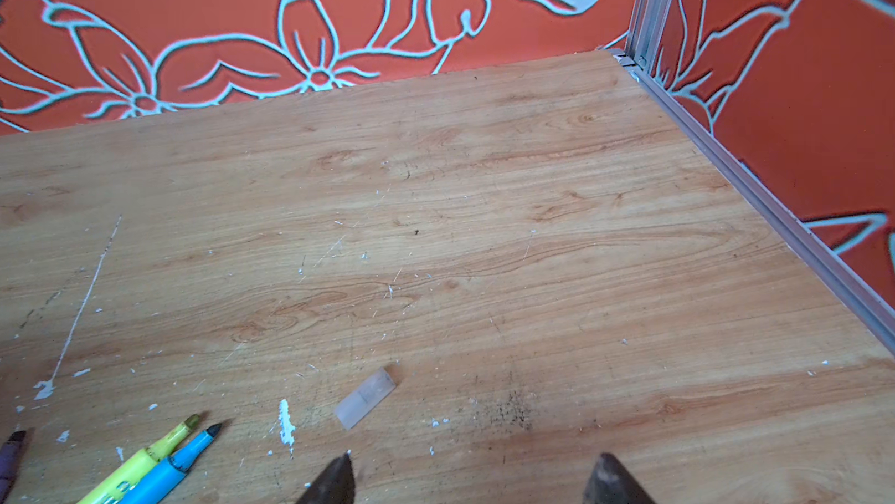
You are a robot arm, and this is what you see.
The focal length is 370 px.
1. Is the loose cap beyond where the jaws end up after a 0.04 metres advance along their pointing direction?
Yes
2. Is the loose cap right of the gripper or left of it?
Left
